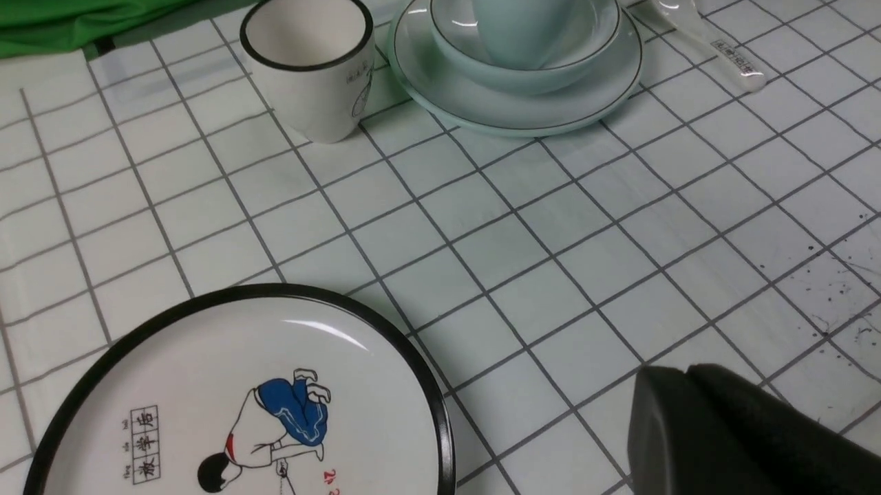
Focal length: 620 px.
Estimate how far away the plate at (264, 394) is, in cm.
29.7
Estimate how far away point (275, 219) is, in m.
0.381
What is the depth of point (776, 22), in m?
0.497
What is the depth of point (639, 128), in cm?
42.8
